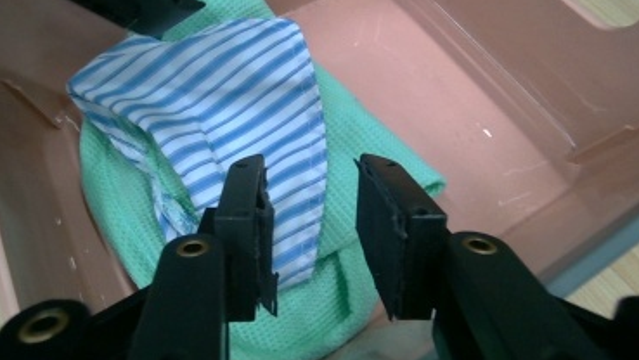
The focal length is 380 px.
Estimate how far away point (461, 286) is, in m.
0.062
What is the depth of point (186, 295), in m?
0.059
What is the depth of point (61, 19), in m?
0.172
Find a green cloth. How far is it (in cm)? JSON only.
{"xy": [324, 307], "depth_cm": 15.6}
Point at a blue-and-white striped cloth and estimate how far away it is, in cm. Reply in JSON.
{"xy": [215, 90], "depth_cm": 17.4}
